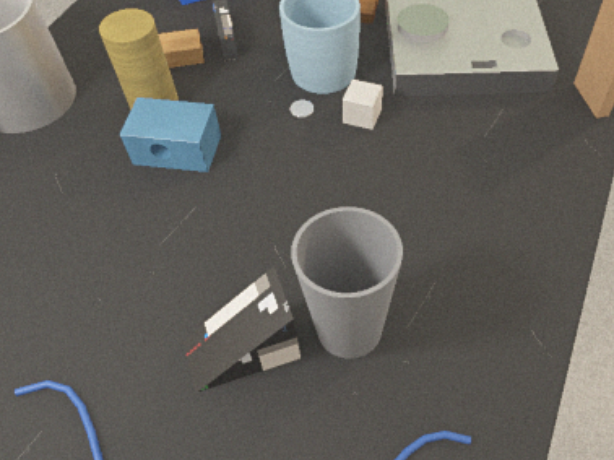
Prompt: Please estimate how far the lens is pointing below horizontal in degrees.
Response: 52

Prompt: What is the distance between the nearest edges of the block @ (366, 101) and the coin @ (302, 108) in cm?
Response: 3.1

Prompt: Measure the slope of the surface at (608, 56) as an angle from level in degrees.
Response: 90

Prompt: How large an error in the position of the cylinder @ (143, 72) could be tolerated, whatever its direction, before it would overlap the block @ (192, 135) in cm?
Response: 1.0

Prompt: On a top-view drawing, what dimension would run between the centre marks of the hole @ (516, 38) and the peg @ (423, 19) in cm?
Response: 9.0

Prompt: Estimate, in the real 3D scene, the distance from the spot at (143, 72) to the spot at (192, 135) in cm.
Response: 7.5

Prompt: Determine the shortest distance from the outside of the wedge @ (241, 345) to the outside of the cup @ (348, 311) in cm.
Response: 1.1

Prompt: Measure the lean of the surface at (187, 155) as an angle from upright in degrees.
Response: 0

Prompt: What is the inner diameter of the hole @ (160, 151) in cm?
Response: 1.8

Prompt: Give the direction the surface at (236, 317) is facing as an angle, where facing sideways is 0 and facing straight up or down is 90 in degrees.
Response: 53

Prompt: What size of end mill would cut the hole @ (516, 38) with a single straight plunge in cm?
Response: 2.9

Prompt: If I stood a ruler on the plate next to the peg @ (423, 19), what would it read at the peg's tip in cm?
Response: 0.7

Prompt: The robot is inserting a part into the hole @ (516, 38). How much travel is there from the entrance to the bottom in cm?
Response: 0.6

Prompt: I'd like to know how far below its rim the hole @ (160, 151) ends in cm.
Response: 1.2

